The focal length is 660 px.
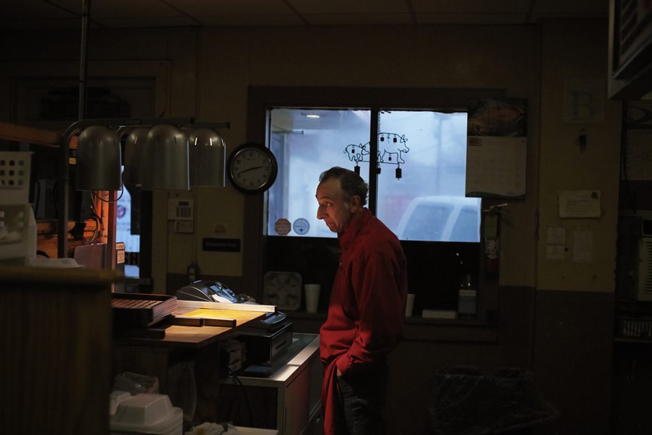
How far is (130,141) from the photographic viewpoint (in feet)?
6.81

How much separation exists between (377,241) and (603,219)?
201 centimetres

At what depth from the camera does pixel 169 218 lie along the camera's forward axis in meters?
4.55

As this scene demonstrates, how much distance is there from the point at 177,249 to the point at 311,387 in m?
1.76

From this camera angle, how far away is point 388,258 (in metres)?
2.66

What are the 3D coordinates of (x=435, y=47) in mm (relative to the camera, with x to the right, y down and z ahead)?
(708, -1102, 4297)

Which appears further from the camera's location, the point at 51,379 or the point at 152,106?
the point at 152,106

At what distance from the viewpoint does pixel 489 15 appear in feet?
13.2

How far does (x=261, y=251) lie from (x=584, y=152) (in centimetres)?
216

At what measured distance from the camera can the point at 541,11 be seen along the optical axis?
154 inches

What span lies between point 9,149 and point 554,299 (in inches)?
125

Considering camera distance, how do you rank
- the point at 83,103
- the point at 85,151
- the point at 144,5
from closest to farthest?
the point at 85,151 → the point at 83,103 → the point at 144,5

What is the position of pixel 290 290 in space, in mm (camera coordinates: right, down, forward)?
(-239, 496, 4492)

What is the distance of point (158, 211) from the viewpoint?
4.58m

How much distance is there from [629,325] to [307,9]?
8.96 feet

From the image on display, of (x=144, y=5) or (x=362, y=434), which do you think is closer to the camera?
(x=362, y=434)

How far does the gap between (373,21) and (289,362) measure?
7.91 ft

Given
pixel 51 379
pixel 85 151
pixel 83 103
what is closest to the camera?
pixel 51 379

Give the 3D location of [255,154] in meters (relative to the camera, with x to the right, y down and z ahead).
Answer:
(-0.47, -0.42, 4.46)

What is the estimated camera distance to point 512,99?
420 cm

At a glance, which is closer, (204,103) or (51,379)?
(51,379)

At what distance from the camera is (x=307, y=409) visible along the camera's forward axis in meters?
3.06

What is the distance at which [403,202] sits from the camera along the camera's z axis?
14.4 feet
